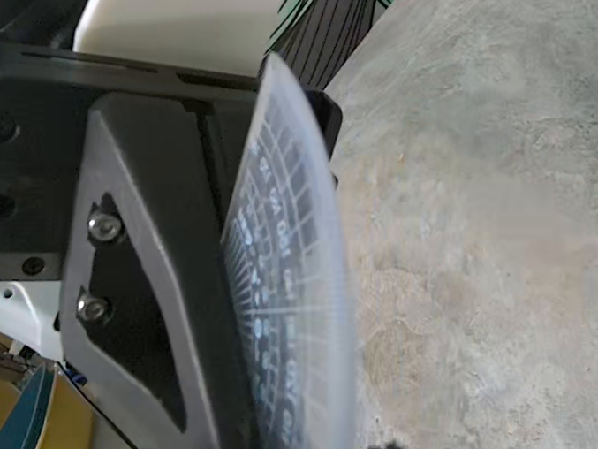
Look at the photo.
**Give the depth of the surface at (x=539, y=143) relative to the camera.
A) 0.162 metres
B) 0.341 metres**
B

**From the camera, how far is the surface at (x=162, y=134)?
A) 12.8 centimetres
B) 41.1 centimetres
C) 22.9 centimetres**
A

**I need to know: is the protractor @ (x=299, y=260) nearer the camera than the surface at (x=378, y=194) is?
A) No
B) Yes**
B

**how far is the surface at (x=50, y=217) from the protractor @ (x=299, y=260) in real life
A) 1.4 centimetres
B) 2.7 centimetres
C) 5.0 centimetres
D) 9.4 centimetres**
D

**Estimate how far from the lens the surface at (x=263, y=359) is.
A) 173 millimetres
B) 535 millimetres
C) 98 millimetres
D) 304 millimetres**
C

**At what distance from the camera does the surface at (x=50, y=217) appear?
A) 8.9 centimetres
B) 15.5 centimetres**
B

